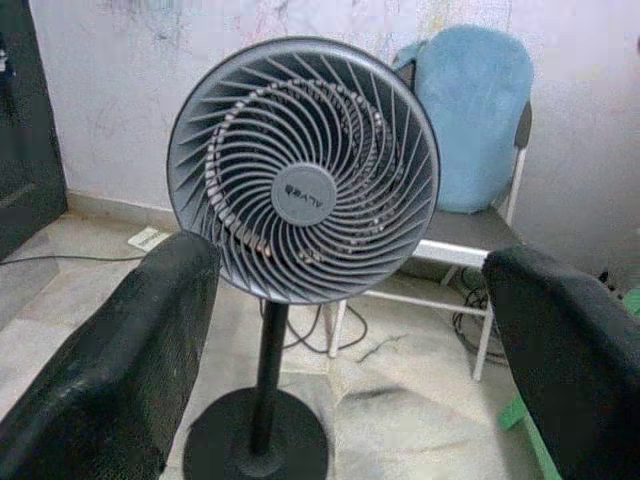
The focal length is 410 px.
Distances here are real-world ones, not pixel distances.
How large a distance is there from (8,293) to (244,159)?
983 millimetres

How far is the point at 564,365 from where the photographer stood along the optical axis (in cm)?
7.1

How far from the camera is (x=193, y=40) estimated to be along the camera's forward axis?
105.2 cm

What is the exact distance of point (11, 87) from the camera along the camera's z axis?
101.6 centimetres

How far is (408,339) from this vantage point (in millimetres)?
1108

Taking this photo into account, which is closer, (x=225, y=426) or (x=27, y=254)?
(x=225, y=426)

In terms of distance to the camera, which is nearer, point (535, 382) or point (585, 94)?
point (535, 382)

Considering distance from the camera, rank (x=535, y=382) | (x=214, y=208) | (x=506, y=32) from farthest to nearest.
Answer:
(x=506, y=32)
(x=214, y=208)
(x=535, y=382)

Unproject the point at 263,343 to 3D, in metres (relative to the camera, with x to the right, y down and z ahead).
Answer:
(-0.090, 0.170, 0.638)

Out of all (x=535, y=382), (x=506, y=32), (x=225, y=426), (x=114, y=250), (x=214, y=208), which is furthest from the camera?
(x=114, y=250)

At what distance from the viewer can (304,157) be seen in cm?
37.1

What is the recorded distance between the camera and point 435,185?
0.38 metres

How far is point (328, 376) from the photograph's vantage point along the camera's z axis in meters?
0.97

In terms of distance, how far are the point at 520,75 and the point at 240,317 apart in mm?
928

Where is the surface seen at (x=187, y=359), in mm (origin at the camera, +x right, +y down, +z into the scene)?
(-27, 25, 82)

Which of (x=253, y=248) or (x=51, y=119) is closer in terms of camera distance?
(x=253, y=248)

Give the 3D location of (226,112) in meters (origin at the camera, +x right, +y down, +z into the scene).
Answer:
(-0.081, -0.107, 0.349)

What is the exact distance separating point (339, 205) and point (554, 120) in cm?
98.6

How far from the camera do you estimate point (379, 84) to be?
34.7 cm

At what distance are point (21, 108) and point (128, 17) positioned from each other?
1.209ft

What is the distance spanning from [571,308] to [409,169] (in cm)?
31.8

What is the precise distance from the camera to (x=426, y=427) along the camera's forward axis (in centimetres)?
90.7

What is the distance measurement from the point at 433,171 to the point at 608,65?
97.3cm
